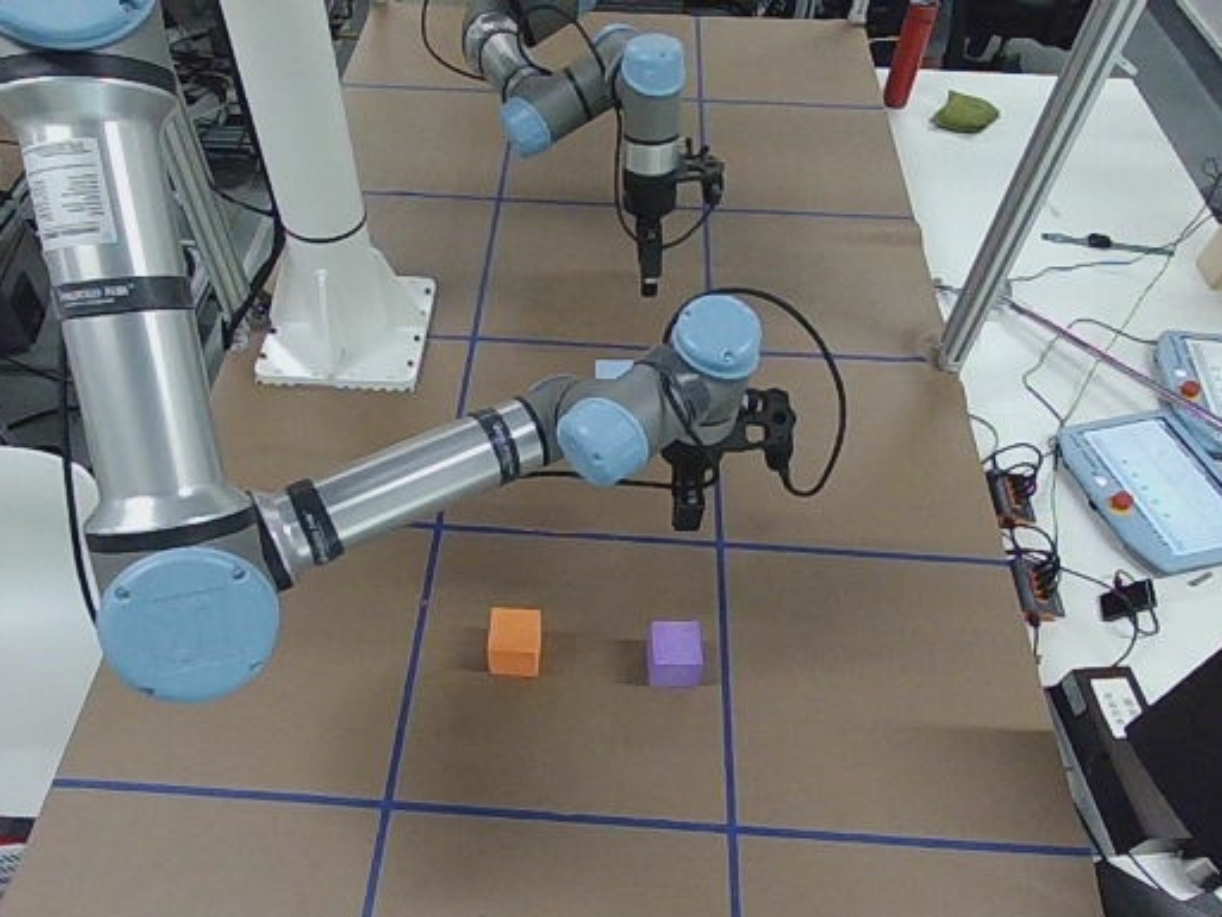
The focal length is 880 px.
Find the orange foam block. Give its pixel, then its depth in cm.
(515, 634), 107.6 cm
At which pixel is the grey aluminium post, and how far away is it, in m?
(1046, 167), 1.138 m
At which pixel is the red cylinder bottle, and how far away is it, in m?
(915, 36), 1.970 m
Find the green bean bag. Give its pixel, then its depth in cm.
(961, 110), 203.9 cm
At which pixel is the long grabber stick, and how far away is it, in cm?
(1035, 317), 165.1 cm
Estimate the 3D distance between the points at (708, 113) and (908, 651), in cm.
131.6
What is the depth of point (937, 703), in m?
1.089
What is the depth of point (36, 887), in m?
0.966
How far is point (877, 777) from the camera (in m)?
1.043
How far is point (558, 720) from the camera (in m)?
1.080
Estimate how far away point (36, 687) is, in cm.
155.3
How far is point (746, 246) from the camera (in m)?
1.626
